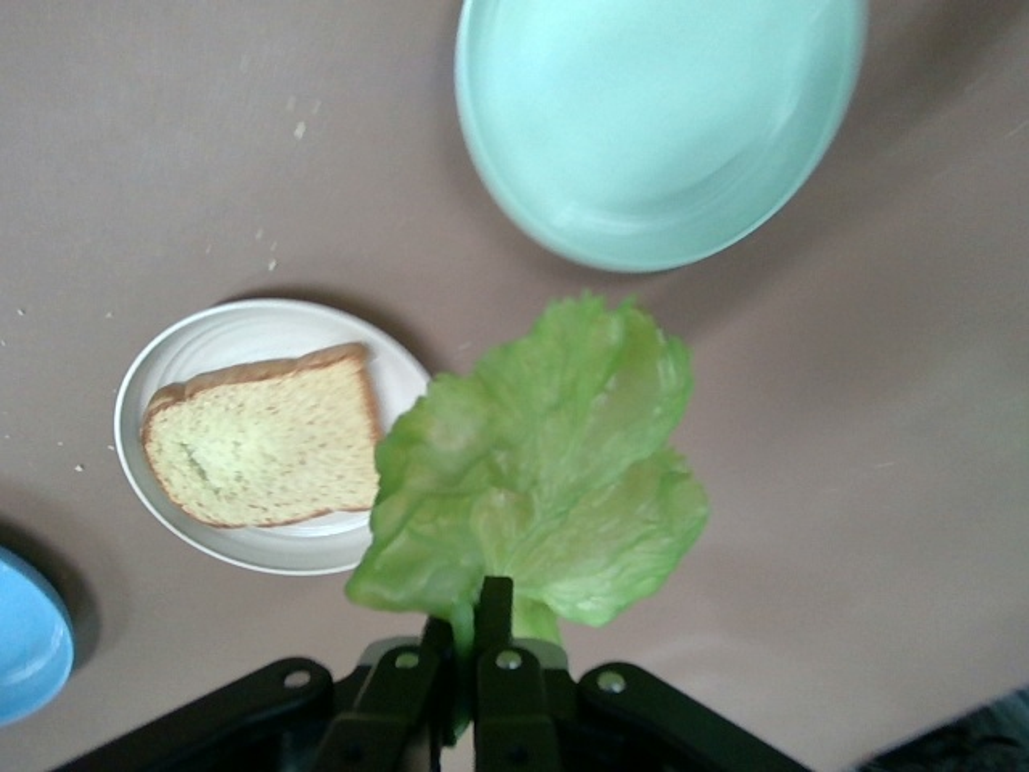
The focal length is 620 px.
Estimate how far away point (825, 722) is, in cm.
61.2
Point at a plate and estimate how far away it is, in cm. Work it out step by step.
Pixel: (637, 132)
Opposite edges: (465, 135), (833, 135)
Apparent size = 833 − 465 = 368 px
True size ≈ 19.3 cm
Depth = focal length × true size / apparent size = 620 × 19.3 / 368 = 32.5 cm
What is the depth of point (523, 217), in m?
0.33
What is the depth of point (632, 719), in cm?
9.9
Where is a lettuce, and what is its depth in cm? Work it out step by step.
Pixel: (531, 470)
Opposite edges: (358, 602), (689, 394)
Apparent size = √((689 − 358)² + (602 − 394)²) = 391 px
True size ≈ 9.2 cm
Depth = focal length × true size / apparent size = 620 × 9.2 / 391 = 14.6 cm
